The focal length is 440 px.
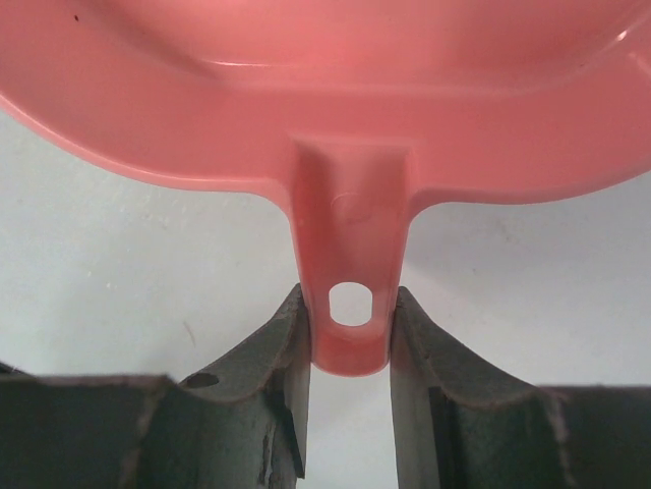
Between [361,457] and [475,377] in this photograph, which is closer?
[475,377]

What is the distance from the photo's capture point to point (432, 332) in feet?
0.33

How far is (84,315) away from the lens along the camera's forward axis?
21.3 centimetres

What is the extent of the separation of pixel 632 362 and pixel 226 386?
0.21 meters

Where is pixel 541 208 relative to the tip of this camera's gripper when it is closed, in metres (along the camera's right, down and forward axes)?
(0.075, -0.031, 0.016)

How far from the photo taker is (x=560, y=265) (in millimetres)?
177

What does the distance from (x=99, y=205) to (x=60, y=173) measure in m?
0.02

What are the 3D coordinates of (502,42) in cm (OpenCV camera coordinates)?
(4.2, -4.8, 10.0)

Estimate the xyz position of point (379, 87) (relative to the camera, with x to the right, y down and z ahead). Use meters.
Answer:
(0.014, -0.039, 0.108)

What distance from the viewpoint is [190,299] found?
20.2 centimetres

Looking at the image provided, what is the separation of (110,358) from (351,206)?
178mm

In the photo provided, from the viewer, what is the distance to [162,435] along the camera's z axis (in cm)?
3.6

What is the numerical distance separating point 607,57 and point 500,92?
2.5 cm

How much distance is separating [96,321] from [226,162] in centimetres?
15.7

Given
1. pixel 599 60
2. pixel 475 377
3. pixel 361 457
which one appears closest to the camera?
pixel 475 377

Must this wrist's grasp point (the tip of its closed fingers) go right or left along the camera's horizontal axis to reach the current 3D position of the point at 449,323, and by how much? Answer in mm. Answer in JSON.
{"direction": "right", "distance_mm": 47}

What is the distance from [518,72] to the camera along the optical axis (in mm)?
103

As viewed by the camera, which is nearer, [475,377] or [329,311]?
[475,377]

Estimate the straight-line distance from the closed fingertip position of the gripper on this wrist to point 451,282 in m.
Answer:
0.06

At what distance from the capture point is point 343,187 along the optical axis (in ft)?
0.33

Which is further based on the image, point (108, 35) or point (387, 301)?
point (387, 301)

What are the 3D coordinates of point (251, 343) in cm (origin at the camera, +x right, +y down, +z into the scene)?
(-1.6, 2.1, 9.5)

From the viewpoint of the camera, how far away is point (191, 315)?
0.21m

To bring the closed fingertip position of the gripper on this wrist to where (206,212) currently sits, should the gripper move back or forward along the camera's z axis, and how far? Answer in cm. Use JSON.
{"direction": "forward", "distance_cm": 3.1}

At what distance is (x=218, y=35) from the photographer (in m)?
0.11

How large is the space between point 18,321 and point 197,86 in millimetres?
177

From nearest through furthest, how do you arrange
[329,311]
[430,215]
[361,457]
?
[329,311], [430,215], [361,457]
